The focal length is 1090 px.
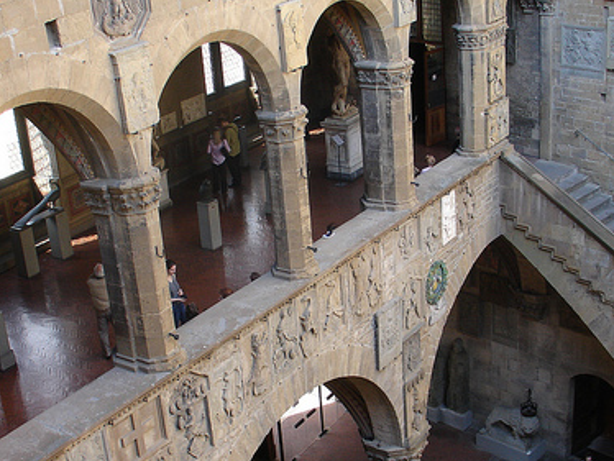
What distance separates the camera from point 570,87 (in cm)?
2250

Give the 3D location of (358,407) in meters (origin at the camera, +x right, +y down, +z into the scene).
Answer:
(0.93, 3.17, 19.37)

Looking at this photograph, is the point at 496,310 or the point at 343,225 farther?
the point at 496,310

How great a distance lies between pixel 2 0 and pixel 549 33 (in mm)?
13814

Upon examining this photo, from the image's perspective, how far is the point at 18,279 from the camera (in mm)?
17916

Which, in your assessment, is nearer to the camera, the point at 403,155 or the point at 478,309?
the point at 403,155

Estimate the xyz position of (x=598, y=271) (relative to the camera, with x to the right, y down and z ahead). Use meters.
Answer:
(5.52, 0.78, 20.70)

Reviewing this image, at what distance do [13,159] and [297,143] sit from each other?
6.02m

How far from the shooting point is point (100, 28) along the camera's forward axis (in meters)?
12.5

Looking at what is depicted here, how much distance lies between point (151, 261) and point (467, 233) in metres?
8.67

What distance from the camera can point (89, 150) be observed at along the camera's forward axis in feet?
43.0

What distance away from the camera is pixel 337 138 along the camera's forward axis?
21.7m

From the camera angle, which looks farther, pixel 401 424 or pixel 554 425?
pixel 554 425

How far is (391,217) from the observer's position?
18054mm

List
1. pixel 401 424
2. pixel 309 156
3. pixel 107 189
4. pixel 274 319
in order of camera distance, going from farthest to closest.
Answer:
pixel 309 156, pixel 401 424, pixel 274 319, pixel 107 189

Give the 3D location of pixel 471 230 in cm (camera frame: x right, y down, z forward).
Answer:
(312, 0, 2069)

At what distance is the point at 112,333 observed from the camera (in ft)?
49.9

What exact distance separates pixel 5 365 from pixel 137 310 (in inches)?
96.2

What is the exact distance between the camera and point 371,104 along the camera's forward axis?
18.0 meters

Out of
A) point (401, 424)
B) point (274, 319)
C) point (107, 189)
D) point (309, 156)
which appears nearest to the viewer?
point (107, 189)

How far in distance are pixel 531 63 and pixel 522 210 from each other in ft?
11.4

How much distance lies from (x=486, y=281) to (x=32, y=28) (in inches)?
584

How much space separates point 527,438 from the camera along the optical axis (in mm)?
24586
